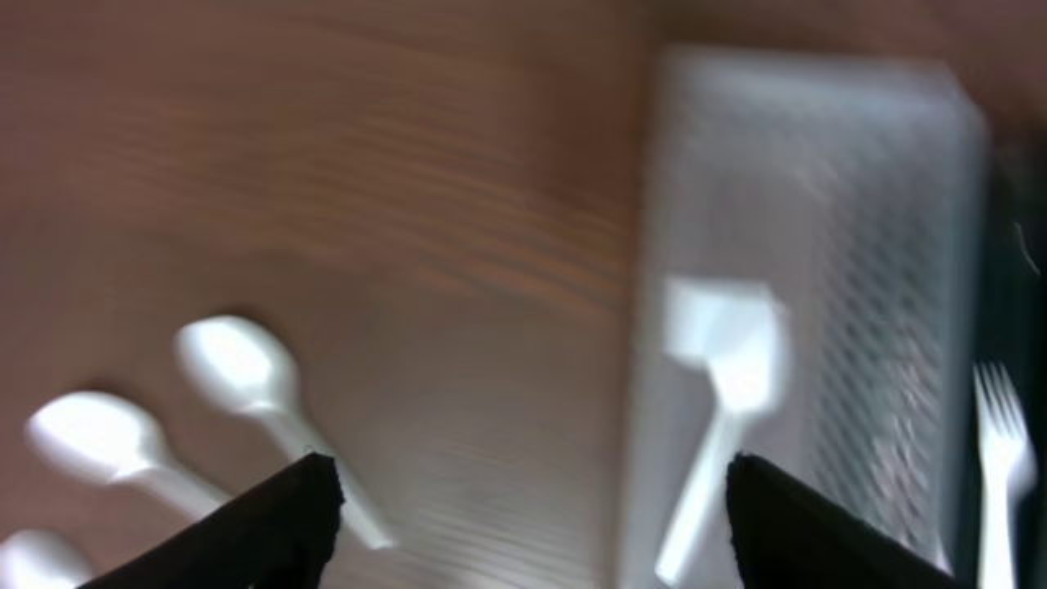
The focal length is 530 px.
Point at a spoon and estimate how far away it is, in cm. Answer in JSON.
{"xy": [92, 432], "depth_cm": 31.3}
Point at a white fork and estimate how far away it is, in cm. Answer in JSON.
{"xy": [1008, 467], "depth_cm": 30.5}
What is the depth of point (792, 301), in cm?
31.2
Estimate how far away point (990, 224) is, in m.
0.31
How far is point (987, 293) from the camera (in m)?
0.31
